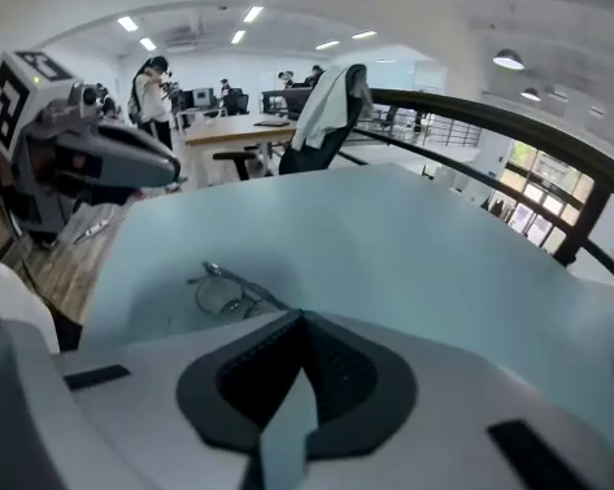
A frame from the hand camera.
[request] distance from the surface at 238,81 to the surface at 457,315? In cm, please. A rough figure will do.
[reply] 571
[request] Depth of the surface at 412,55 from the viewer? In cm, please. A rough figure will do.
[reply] 293
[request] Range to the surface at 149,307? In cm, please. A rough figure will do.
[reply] 19
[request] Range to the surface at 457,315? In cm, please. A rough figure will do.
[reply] 20
